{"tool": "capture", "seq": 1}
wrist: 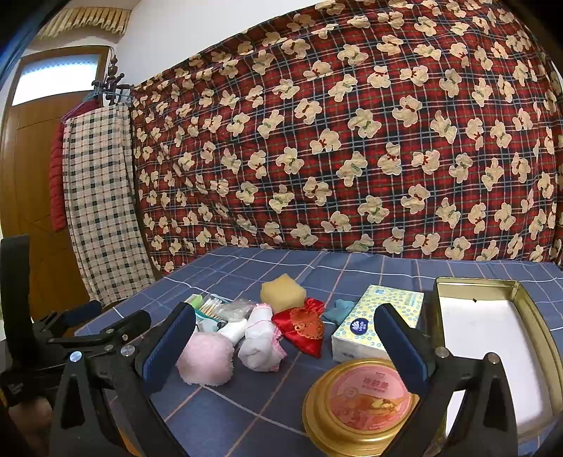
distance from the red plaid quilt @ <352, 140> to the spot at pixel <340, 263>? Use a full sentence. As the crow flies, the red plaid quilt @ <352, 140> to the spot at pixel <340, 263> is 11.6 in.
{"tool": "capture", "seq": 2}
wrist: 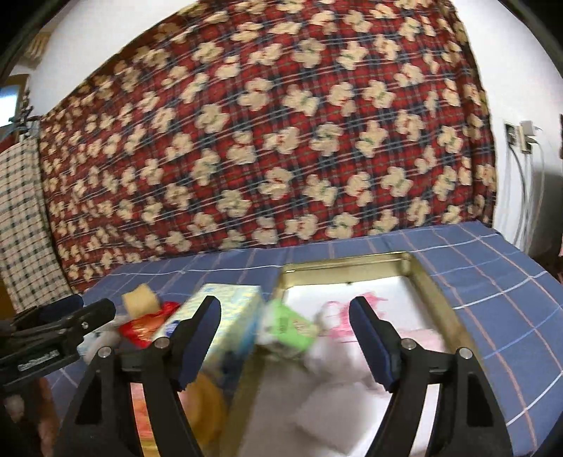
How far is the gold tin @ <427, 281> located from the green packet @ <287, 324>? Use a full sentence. The 3D distance between the gold tin @ <427, 281> and the green packet @ <287, 324> comes to 7.1 in.
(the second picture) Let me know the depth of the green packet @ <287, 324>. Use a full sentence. Measured from the camera, the green packet @ <287, 324> is 7.2 in away.
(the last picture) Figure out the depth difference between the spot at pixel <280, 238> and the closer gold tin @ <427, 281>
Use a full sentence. Compared with the gold tin @ <427, 281>, the spot at pixel <280, 238> is farther from the lens by 12.0 in.
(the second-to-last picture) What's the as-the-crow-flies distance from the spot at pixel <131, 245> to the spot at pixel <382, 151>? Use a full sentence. As the crow flies, the spot at pixel <131, 245> to the spot at pixel <382, 151> is 42.0 in.
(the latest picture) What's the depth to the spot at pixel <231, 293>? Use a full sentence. The range from the camera to the spot at pixel <231, 293> is 10.4 in.
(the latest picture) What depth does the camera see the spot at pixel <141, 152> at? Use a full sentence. Seen from the camera, the spot at pixel <141, 152> lies at a depth of 17.2 in.
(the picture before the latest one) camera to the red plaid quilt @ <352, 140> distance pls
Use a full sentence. From where the picture was taken, the red plaid quilt @ <352, 140> is about 17.3 in away.
